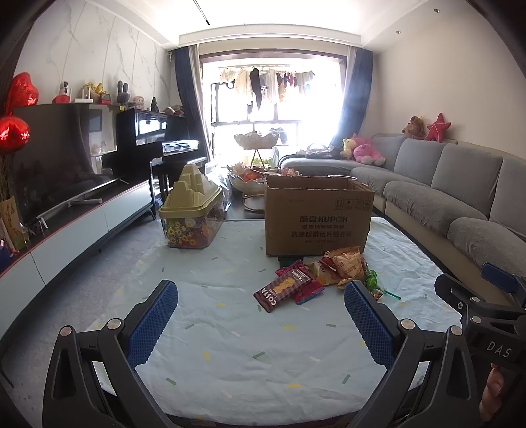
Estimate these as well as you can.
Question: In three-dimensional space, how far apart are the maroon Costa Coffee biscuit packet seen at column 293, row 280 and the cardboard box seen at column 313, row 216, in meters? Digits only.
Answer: 0.138

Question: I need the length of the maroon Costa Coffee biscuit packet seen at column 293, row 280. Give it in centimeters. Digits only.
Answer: 8.8

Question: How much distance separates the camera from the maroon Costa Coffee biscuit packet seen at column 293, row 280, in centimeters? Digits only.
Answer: 32.0

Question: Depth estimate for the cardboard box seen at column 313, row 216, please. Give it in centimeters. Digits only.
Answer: 39.1

